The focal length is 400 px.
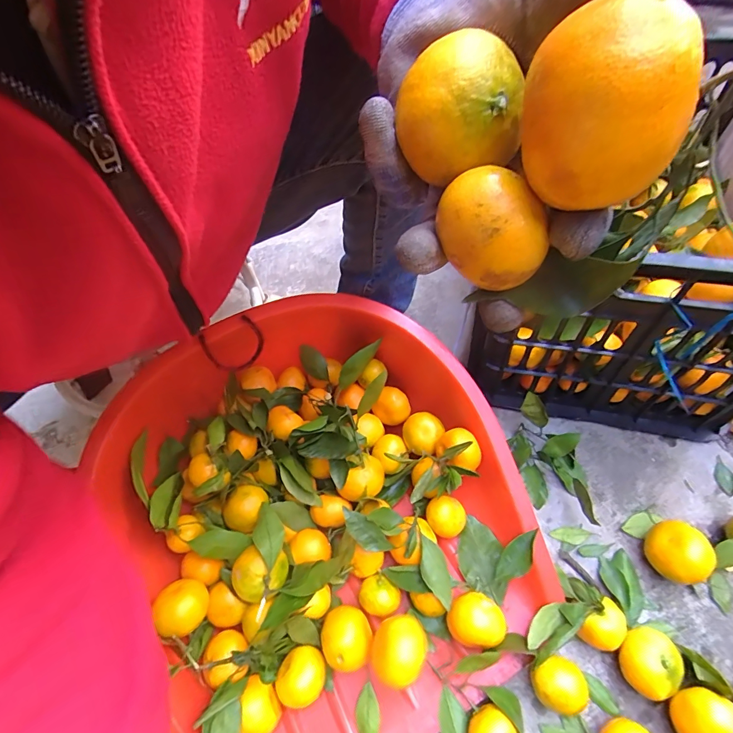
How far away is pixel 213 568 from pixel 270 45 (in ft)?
1.642

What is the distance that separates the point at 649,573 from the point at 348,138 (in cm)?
58.1

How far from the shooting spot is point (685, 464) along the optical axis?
1.821 ft

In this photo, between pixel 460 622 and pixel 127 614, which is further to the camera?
pixel 460 622

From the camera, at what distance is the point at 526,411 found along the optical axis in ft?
1.793

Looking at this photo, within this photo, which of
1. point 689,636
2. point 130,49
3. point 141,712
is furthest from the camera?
point 689,636

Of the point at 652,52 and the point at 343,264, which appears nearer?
the point at 652,52

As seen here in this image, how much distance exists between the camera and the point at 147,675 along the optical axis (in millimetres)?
273

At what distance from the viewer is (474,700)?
1.385 feet

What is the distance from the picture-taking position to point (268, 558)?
437 mm

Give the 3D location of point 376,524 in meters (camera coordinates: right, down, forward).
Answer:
(0.011, 0.176, 0.450)

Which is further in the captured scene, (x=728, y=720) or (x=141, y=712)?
(x=728, y=720)

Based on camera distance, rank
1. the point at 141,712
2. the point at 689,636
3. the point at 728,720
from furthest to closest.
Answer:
1. the point at 689,636
2. the point at 728,720
3. the point at 141,712

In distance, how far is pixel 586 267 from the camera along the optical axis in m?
0.176

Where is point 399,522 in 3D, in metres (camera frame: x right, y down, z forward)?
(0.038, 0.178, 0.461)

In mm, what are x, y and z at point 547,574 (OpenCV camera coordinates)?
(199, 229, 446)

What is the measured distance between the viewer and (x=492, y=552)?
0.490m

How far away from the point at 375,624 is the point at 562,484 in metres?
0.298

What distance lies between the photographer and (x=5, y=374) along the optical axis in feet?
0.613

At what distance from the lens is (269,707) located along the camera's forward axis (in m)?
0.406

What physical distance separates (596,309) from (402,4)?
34.4 centimetres

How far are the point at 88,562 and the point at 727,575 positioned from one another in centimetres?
65.2

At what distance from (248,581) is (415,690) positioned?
0.213m
